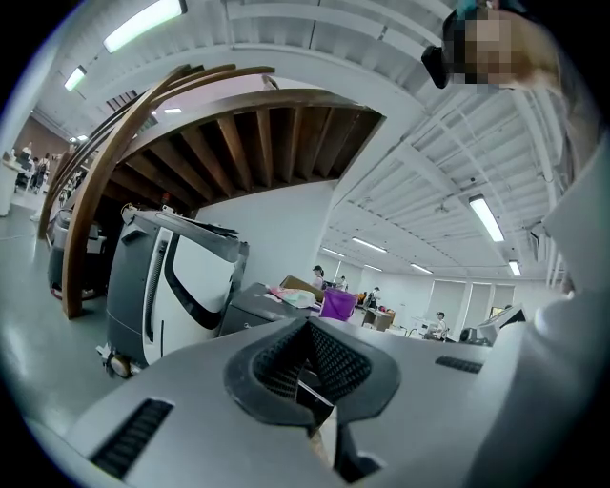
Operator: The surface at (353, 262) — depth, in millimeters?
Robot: About 5011 mm
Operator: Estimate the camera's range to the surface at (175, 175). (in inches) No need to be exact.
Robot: About 44 in
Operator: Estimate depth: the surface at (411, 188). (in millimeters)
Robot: About 1583 mm
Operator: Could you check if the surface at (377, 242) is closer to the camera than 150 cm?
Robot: No
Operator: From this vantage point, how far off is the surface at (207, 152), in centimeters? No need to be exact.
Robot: About 99 cm
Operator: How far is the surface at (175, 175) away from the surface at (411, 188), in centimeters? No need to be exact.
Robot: About 279 cm
